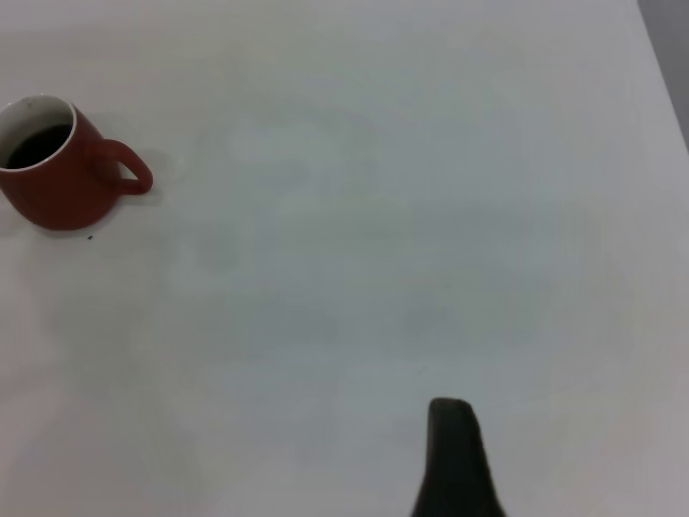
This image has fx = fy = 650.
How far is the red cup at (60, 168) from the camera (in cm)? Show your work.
Actual span ≈ 10.0 cm
Edge pixels: (24, 217), (93, 126)
Span in the image = √((93 - 24)² + (217 - 126)²) = 114 px
Depth = focal length · actual span / span in the image = 650 · 10.0 / 114 = 57.0 cm
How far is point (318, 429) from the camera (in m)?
0.486
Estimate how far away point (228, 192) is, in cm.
60.1
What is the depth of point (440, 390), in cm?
49.6
